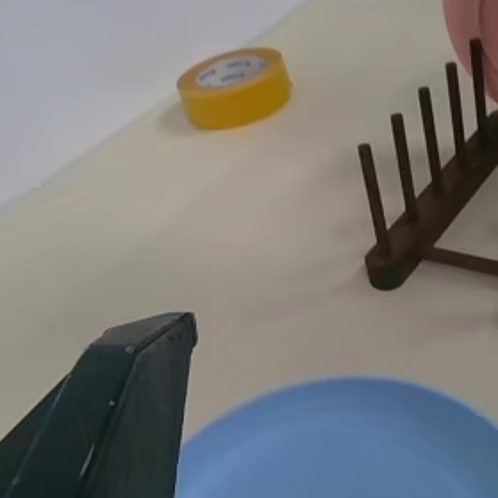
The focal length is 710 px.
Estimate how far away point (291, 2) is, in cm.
86.5
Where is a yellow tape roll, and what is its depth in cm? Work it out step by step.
Pixel: (232, 86)
Edge pixels: (182, 106), (285, 72)
Size in the image = √((285 − 182)² + (106 − 72)²) = 108 px
Actual size ≈ 10.3 cm
Depth = focal length × actual size / size in the image = 710 × 10.3 / 108 = 67.7 cm
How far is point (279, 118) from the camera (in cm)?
65.3
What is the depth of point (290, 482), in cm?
32.4
